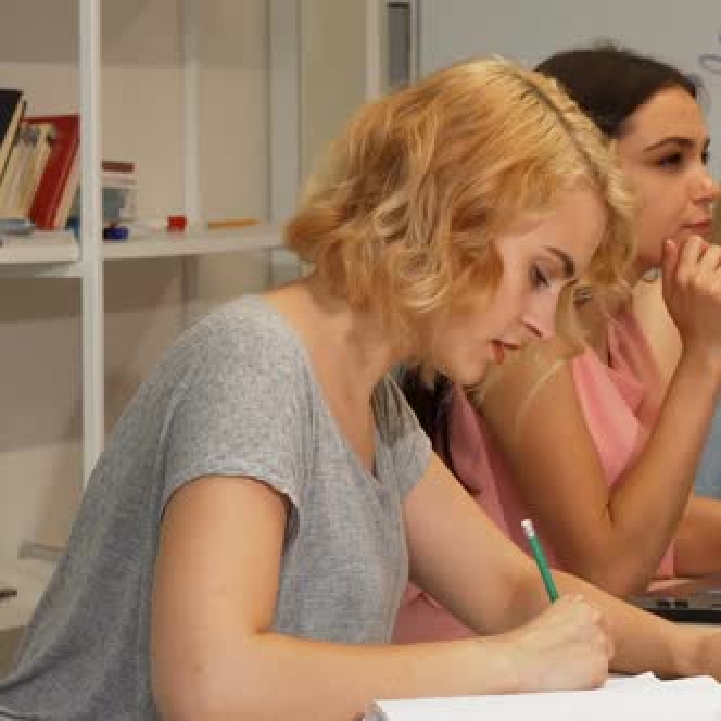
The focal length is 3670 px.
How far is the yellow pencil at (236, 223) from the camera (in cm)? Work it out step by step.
Opposite edges: (206, 225), (260, 221)
Physical size across the view ~ 8.4 cm
Size in the image = sqrt((260 - 206)**2 + (225 - 221)**2) = 54 px
Distance = focal length * physical size / size in the image = 3670 * 8.4 / 54 = 570.9 cm
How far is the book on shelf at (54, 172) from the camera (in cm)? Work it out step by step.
Opposite edges: (53, 115), (55, 229)
Physical size across the view ~ 14.6 cm
Size in the image = sqrt((55 - 53)**2 + (229 - 115)**2) = 114 px
Distance = focal length * physical size / size in the image = 3670 * 14.6 / 114 = 470.0 cm
